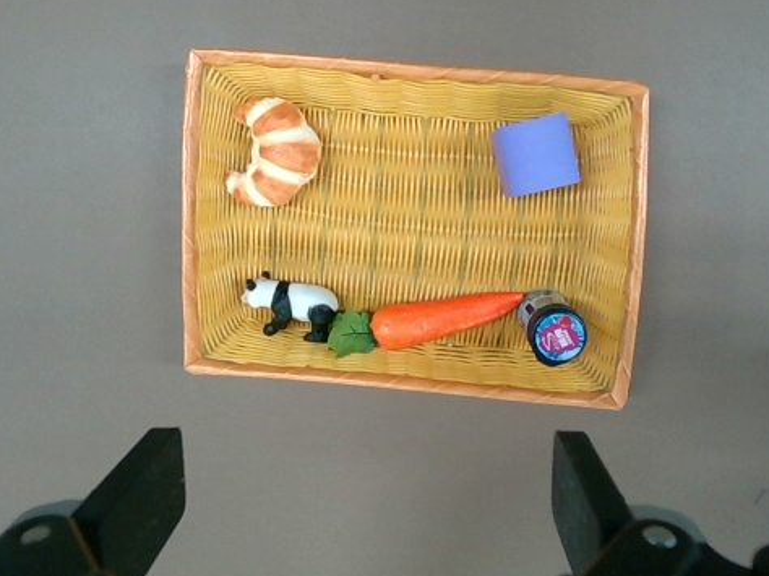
- lateral offset of the croissant at (284, 150) from the gripper fingers?
- Compared with the fingertips, the croissant at (284, 150) sits off to the side by 9.8cm to the left.
- The basket at (404, 216), left or right of the fingertips, and how much?
- The left-right offset of the basket at (404, 216) with respect to the end effector is 0.7cm to the right.
- How far forward is the basket at (404, 216), measured from the fingertips along where the gripper points?
- Ignoring sideways offset, the basket at (404, 216) is ahead of the fingertips along the approach axis by 44.0cm.
- Report the distance the croissant at (284, 150) lies ahead of the fingertips along the gripper's heading.
- The along-axis distance from the fingertips to the croissant at (284, 150) works out to 39.8cm.
